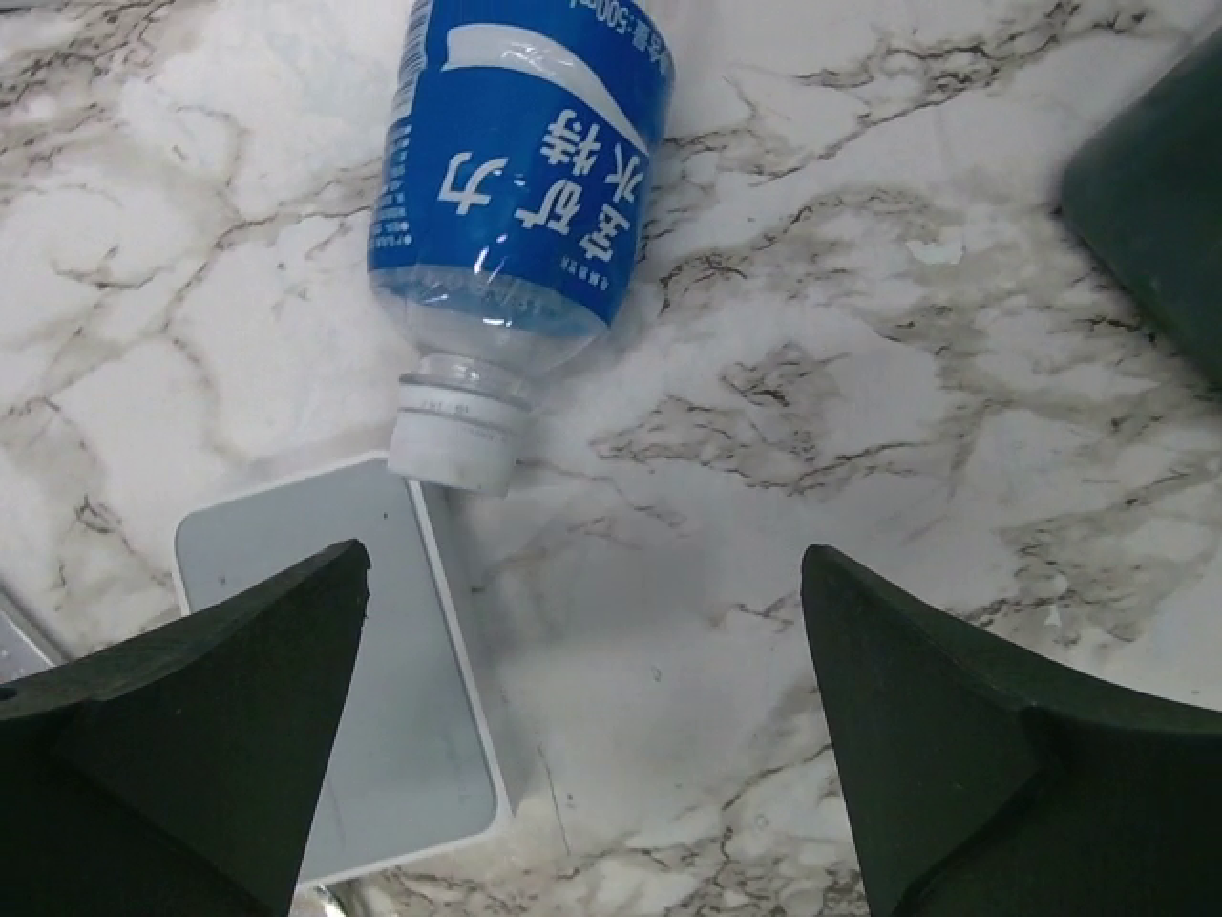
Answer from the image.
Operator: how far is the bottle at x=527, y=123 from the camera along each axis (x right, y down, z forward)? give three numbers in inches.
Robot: [-0.7, -2.8, 6.1]
